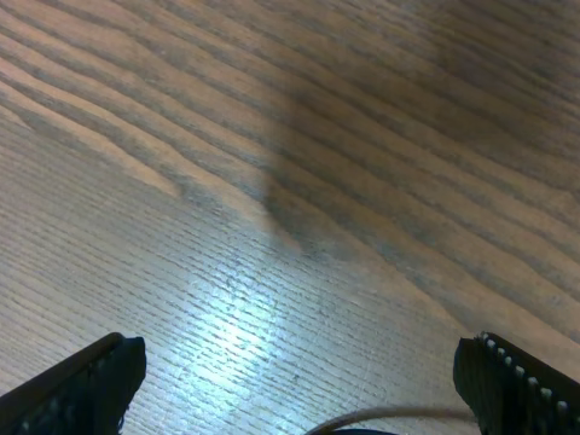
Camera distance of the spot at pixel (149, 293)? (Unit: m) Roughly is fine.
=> around 0.18 metres
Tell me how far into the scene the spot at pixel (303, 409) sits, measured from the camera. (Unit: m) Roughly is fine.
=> around 0.18 metres
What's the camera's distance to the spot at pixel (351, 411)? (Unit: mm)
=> around 176 millimetres
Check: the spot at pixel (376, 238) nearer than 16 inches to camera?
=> yes
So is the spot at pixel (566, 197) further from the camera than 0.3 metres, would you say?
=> no
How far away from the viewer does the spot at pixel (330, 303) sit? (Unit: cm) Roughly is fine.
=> around 17 centimetres
